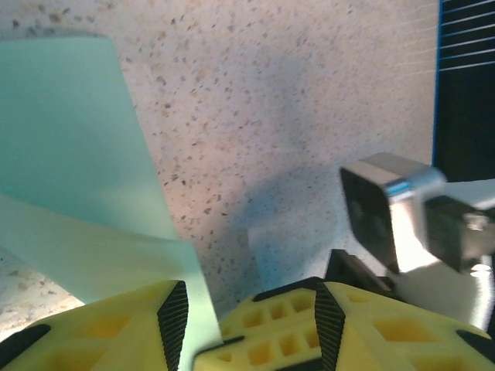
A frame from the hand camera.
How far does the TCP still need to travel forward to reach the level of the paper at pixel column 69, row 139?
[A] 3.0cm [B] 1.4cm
[A] 3.0cm
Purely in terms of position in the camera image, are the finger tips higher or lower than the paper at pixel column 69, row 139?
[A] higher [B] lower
[B] lower
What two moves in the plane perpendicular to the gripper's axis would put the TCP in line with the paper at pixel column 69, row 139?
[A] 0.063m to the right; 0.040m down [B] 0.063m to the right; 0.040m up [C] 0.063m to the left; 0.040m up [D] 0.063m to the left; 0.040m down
[C] 0.063m to the left; 0.040m up
